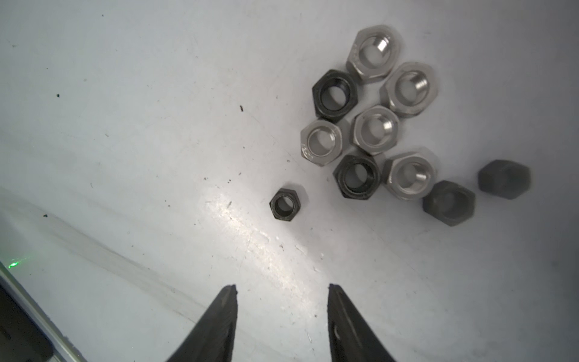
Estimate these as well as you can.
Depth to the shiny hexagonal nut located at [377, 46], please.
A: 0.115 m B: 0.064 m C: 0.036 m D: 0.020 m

A

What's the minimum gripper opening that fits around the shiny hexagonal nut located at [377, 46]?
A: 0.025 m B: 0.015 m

A

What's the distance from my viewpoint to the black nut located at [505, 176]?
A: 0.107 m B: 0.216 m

A

